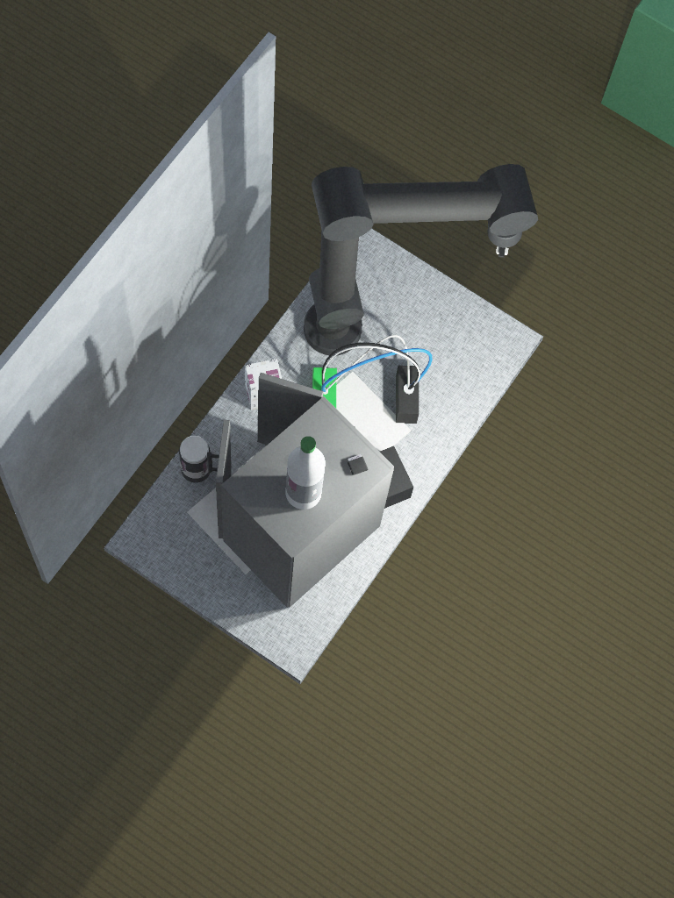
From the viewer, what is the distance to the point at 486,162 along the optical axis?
540.1cm

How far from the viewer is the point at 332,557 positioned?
3950mm

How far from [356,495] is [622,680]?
1.489 metres

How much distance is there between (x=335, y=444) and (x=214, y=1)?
2.335m

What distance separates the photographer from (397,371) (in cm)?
419.6

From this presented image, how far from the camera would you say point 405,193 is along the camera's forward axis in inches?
144.44

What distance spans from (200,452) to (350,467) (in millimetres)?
446

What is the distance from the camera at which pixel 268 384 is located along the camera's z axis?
12.456 ft

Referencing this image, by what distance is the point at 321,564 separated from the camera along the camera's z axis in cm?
392.0

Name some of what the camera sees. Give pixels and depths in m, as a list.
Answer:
- jar (194, 459): 3.988 m

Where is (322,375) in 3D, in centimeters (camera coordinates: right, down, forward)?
(-3.4, -17.3, 412.3)

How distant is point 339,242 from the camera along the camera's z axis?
3734mm

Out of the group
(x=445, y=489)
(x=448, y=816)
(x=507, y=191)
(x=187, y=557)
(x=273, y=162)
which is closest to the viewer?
(x=507, y=191)

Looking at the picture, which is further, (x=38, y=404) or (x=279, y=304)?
(x=279, y=304)

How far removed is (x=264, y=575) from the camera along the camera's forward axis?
3.976 metres

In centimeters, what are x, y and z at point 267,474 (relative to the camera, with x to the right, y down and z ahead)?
(-14.8, 5.5, 370.4)

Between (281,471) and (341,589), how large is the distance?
458 mm

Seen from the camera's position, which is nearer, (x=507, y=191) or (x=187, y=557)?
(x=507, y=191)
